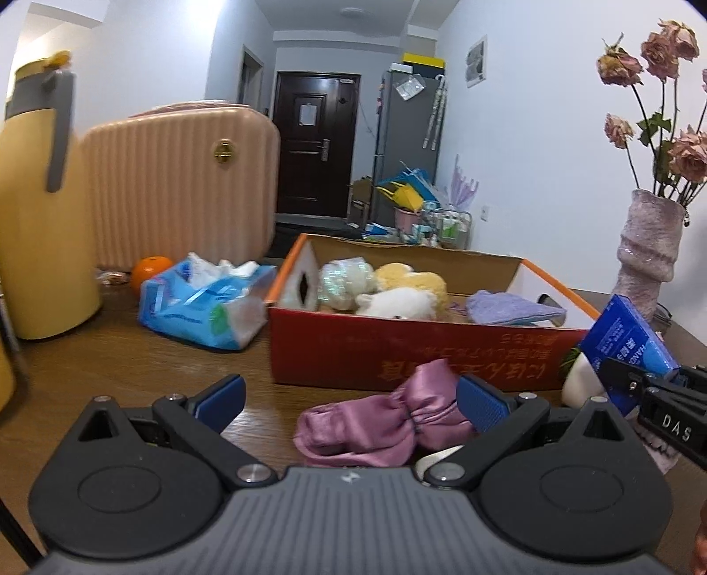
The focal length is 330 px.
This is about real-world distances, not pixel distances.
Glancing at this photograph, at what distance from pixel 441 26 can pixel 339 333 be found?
373.1 centimetres

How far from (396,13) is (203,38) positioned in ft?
6.95

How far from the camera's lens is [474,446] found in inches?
2.62

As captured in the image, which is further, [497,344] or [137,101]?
[137,101]

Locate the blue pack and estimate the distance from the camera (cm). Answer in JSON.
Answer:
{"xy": [628, 345], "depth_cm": 16.2}

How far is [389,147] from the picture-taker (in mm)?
2728

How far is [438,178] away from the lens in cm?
271.2

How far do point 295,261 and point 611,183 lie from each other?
99.2 cm

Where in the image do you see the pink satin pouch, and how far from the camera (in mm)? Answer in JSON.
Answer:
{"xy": [376, 420], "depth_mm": 177}

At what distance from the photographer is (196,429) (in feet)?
0.23

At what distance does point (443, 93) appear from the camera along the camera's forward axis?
246.8 cm

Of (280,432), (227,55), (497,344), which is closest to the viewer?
(280,432)

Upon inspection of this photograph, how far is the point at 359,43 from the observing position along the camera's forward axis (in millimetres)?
3479

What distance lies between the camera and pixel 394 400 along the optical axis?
0.19 metres

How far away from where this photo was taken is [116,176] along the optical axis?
0.35 metres

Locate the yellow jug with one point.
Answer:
(42, 194)

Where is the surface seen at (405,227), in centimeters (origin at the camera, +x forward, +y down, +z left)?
(264.0, -55.3, -43.5)

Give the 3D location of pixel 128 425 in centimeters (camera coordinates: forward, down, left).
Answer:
(6.7, 3.4, 5.8)

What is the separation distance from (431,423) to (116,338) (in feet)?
1.02
